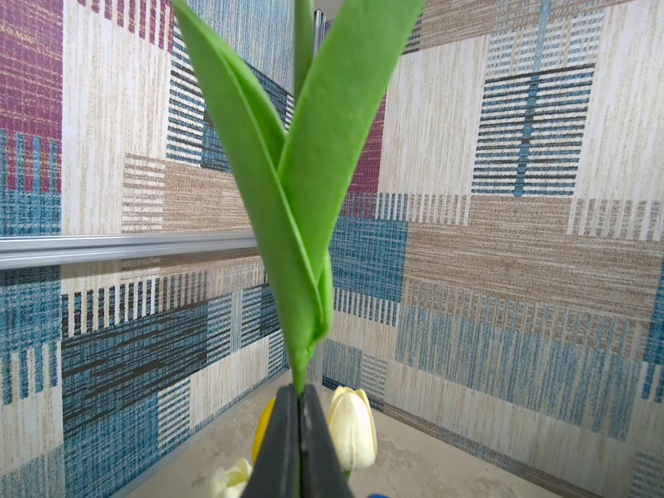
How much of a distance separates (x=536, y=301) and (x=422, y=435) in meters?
0.355

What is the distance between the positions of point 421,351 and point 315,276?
2.324 ft

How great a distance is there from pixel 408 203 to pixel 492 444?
527 mm

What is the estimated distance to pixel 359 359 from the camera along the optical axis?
0.794 m

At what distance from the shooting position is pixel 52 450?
1.155 feet

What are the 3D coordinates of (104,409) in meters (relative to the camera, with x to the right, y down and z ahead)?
(-0.364, 0.241, 0.408)

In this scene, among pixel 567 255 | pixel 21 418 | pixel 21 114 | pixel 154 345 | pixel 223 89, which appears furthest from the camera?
pixel 567 255

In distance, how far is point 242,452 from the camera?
0.527 meters

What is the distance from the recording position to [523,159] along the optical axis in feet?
1.951

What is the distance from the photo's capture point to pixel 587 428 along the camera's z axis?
59.6 cm

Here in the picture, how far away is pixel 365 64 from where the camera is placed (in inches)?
2.49

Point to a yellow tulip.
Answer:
(264,425)

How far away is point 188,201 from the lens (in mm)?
489

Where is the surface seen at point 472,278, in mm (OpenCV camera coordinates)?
(299, 58, 653)

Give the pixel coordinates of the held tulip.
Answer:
(296, 216)

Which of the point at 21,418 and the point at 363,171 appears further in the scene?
the point at 363,171

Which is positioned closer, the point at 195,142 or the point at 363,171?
the point at 195,142

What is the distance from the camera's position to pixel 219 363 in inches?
24.46

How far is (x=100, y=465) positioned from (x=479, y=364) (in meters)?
0.739
